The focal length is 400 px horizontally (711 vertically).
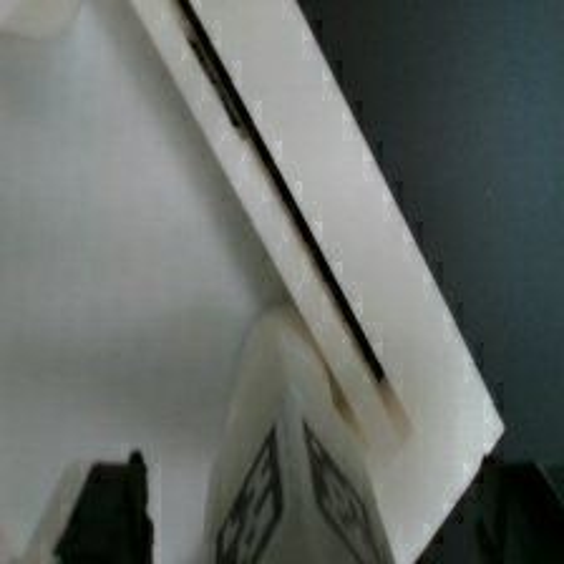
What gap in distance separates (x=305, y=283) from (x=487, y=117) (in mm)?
76

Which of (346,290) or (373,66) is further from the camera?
(373,66)

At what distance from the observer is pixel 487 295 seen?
0.465ft

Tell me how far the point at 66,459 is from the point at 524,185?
6.83 inches

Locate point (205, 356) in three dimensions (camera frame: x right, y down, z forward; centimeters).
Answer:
(-2.9, 1.6, 14.4)

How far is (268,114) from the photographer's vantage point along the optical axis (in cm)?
11.1

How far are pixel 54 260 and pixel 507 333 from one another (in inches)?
6.36

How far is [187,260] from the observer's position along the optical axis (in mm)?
139

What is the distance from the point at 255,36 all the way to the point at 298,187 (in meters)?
0.026

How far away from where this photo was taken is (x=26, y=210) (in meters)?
0.138

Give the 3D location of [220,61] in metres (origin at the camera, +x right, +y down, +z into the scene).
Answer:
(-0.019, -0.034, 0.112)

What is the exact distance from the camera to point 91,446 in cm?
14.0

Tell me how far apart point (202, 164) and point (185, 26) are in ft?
0.096

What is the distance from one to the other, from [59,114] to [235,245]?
0.208 feet

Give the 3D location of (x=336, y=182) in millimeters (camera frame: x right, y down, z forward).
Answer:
(13, -14, 106)

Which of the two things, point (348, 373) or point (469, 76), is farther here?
point (469, 76)

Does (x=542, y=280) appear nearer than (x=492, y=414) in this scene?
No

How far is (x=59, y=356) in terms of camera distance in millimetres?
145

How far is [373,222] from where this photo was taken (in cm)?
10.7

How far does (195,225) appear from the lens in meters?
0.138

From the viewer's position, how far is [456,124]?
0.135 meters
